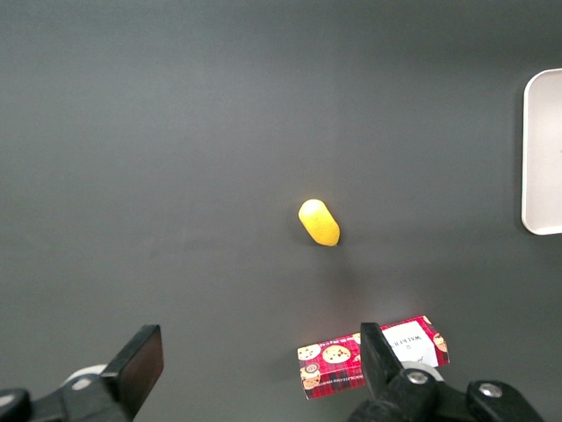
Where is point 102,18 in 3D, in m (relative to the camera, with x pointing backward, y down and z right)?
(-0.517, -0.301, -0.277)

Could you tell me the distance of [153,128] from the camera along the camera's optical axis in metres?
0.545

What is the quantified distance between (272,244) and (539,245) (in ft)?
1.525

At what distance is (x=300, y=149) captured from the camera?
0.554m

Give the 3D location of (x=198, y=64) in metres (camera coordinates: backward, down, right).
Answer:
(-0.529, -0.236, -0.132)

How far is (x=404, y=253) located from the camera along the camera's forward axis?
1.918ft

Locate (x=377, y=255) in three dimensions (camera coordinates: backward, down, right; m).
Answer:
(-0.584, 0.068, 0.161)

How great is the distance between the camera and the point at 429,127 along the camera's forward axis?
0.552m

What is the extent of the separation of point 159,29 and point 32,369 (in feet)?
2.047

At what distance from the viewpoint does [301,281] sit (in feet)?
1.939

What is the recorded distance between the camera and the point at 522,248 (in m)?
0.589

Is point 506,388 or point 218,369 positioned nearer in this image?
point 506,388

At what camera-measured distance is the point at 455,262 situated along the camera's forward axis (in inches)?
23.18

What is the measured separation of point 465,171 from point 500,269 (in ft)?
0.612

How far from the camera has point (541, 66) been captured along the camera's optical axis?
0.542m

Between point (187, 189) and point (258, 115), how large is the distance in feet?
0.549

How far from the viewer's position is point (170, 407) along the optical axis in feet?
2.050

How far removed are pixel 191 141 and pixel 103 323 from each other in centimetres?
35.6

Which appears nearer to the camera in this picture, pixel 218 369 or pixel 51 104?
pixel 51 104

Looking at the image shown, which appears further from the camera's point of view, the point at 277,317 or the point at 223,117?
the point at 277,317

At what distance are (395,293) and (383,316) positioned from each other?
0.052 meters
